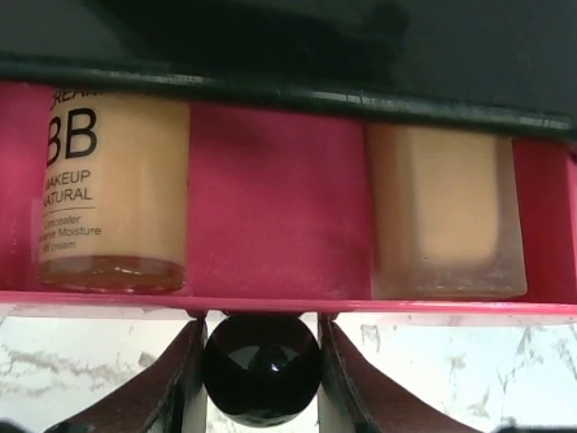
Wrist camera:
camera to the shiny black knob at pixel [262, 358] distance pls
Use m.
About 0.122 m.

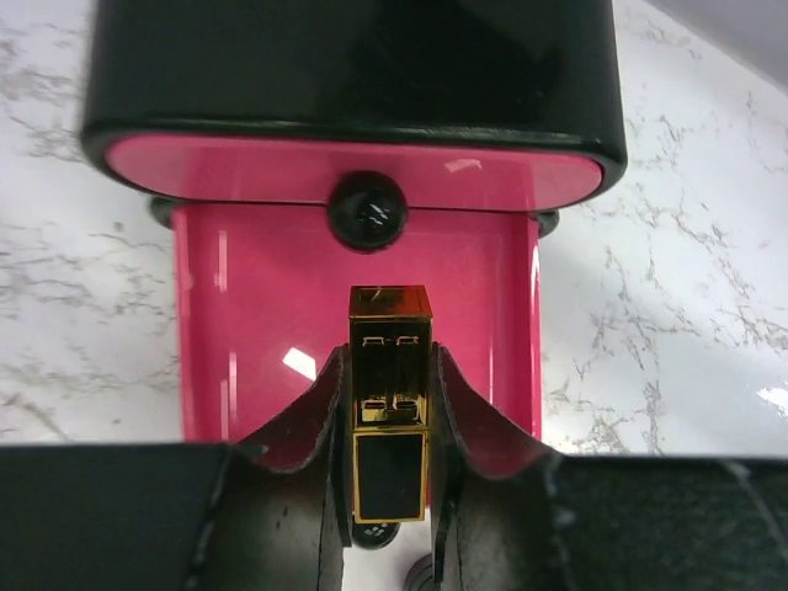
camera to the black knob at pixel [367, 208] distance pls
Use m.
About 0.171 m.

